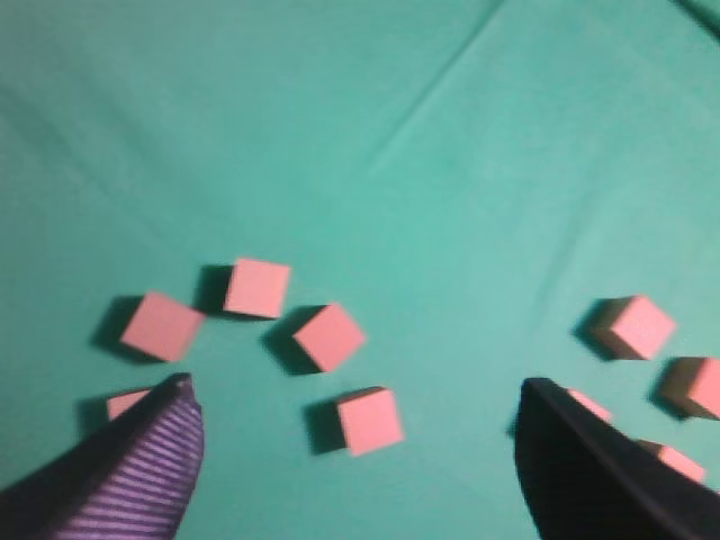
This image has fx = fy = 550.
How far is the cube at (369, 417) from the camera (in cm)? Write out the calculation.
Actual size ≈ 3.2 cm
Edge pixels: (361, 391), (379, 448)
Size in the image = √((379 − 361)² + (448 − 391)²) = 60 px
Distance = focal length × actual size ÷ size in the image = 550 × 3.2 ÷ 60 = 29.3 cm
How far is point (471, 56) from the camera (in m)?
0.39
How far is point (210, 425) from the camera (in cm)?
32.8
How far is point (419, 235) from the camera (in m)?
0.36
